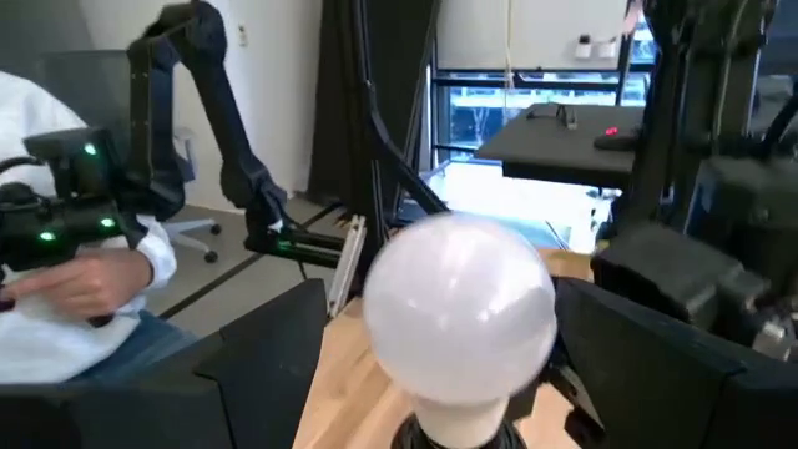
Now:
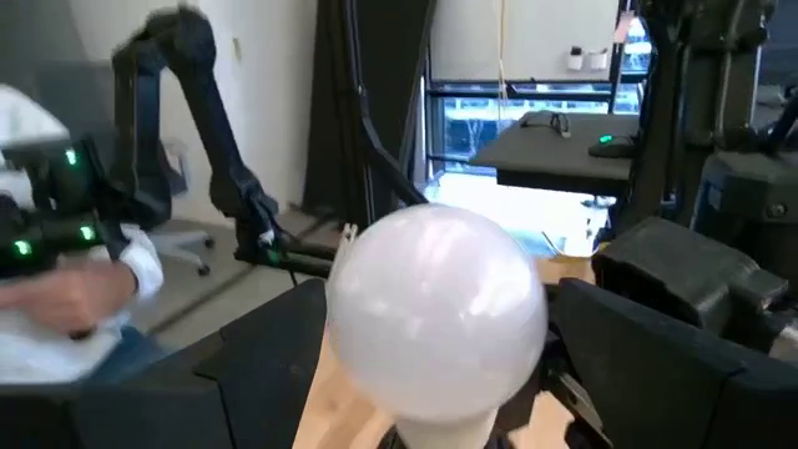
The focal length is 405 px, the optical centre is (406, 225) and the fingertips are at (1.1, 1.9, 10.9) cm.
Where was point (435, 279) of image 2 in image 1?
[458, 281]
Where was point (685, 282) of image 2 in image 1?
[676, 283]
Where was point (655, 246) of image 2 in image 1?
[649, 250]
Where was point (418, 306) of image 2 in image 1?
[442, 304]
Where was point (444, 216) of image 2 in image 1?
[466, 225]
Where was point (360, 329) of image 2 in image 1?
[389, 323]
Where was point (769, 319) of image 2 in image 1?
[751, 317]
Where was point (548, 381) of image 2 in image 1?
[549, 373]
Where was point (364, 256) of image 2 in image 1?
[393, 259]
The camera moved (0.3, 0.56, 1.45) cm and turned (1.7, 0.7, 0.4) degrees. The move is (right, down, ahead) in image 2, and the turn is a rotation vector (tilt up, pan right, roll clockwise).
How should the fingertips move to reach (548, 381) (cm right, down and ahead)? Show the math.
Same point in image 1: (549, 373)
Lens distortion: small
With the camera's turn undone = (549, 373) rotated by (-1.7, -0.7, -0.4) degrees = (546, 385)
Shift in y = 385 − 381 = 4 px, too small to triangulate
Depth by eye ≈ 20.4 cm
Right of the camera = (x − centre x) × depth ÷ focal length = (548 − 406) × 20.4 ÷ 405 = 7.2 cm
Down from the camera = (y − centre y) × depth ÷ focal length = (381 − 225) × 20.4 ÷ 405 = 7.9 cm
Offset = (right, down, depth) − fingertips = (7.2, 7.9, 20.4) − (1.1, 1.9, 10.9) = (6.1, 6.0, 9.5) cm
If I closed now, would that point be between the fingertips? no
